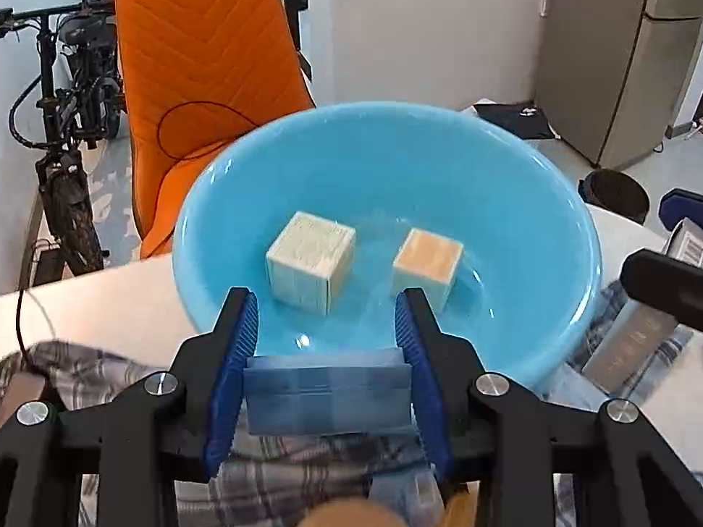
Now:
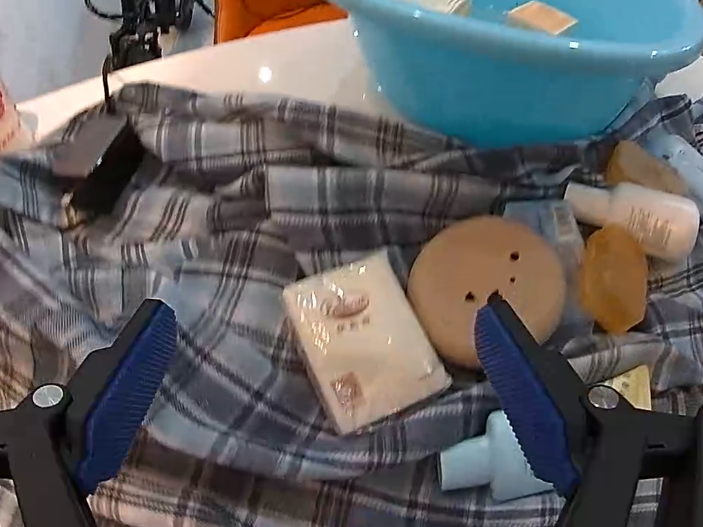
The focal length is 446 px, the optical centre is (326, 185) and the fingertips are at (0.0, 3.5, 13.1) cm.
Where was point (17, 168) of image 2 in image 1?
out of view
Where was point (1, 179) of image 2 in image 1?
out of view
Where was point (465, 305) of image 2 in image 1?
out of view
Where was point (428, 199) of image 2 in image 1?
[303, 482]
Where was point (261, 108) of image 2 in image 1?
[157, 385]
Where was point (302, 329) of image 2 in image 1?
out of view
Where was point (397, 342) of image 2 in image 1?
out of view
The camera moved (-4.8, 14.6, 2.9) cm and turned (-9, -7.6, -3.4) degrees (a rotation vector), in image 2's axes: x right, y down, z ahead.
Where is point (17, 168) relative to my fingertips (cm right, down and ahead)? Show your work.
Same point in image 1: out of view, so can't triangulate
Depth by eye ~ 25.5 cm
Right of the camera ~ -21.5 cm
Down from the camera ~ -1.2 cm
From the fingertips = (right, down, depth) - fingertips = (-21.5, -1.2, 25.5) - (0.0, 3.5, 13.1) = (-21.5, -4.7, 12.4) cm
Between the fingers? no
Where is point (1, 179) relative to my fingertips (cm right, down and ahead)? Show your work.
Same point in image 1: out of view, so can't triangulate
Depth by eye ~ 23.6 cm
Right of the camera ~ -21.3 cm
Down from the camera ~ -0.3 cm
From the fingertips = (right, down, depth) - fingertips = (-21.3, -0.3, 23.6) - (0.0, 3.5, 13.1) = (-21.3, -3.8, 10.5) cm
Between the fingers? no
